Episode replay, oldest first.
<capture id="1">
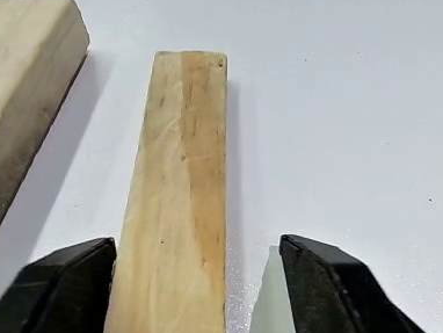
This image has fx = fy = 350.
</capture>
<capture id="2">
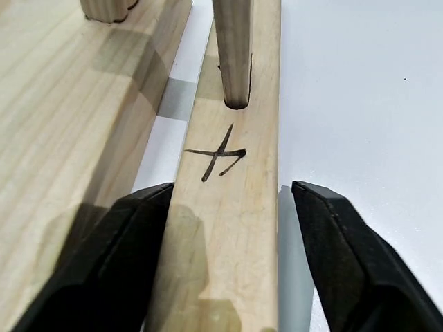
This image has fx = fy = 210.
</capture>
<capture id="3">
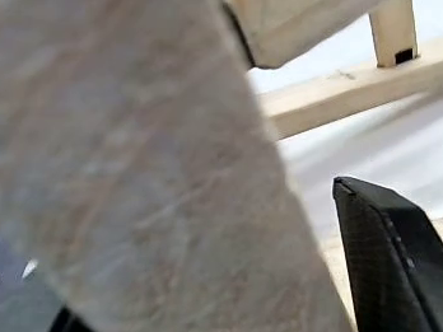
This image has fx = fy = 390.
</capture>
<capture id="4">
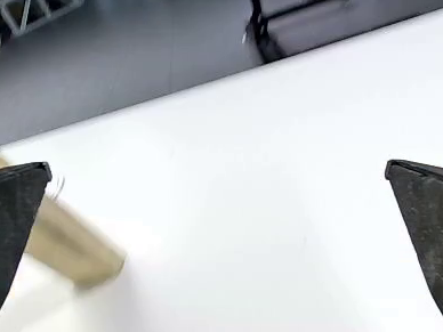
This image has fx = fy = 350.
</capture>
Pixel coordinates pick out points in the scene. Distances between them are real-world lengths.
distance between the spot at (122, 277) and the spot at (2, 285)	17.1cm
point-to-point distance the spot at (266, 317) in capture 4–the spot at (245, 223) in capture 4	7.2cm
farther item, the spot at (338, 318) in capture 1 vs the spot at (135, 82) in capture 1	the spot at (135, 82) in capture 1
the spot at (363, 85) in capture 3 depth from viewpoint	24.8cm
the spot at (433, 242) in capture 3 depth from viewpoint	6.1cm
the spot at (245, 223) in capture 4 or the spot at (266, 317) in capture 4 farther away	the spot at (245, 223) in capture 4
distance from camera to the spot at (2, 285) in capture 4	7.6cm
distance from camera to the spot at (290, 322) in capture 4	18.4cm
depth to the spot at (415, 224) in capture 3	6.4cm
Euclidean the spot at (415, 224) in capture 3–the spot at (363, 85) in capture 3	20.3cm
